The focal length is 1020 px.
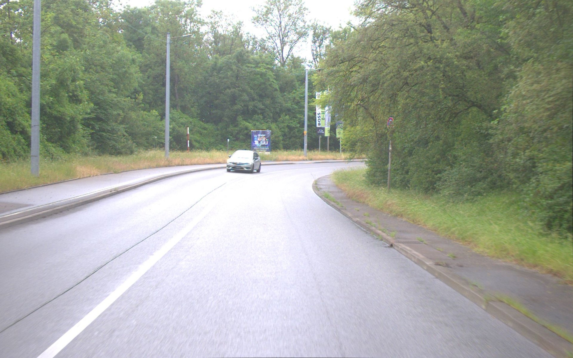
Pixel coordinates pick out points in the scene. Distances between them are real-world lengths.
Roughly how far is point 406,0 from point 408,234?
50.6 feet

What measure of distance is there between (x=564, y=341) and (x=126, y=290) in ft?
17.8

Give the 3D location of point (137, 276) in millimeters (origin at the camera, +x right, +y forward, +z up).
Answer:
(-1938, 13455, -1318)

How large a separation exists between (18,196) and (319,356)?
22935 mm

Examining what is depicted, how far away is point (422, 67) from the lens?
94.5ft

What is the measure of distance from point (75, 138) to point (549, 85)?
121 feet

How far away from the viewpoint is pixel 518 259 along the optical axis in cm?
1527

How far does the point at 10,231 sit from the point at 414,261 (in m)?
8.22

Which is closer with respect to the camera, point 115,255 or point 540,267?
point 540,267

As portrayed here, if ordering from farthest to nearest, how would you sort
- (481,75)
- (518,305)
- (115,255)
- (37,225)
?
(481,75) → (37,225) → (115,255) → (518,305)

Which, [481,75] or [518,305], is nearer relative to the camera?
[518,305]

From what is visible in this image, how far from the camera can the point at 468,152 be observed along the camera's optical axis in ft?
101

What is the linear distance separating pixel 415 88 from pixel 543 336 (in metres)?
22.1

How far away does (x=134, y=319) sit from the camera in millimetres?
9676

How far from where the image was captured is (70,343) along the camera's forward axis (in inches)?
335

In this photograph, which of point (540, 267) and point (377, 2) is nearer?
point (540, 267)

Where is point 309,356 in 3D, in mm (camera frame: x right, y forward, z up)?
(203, 8177, -1435)

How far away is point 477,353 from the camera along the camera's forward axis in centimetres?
826

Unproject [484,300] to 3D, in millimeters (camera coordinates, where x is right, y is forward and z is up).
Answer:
(2144, 10953, -1334)

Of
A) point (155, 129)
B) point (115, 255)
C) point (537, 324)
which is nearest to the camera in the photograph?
point (537, 324)

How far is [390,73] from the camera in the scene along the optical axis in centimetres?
3620

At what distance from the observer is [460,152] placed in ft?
112

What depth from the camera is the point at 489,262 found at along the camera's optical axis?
15376 mm
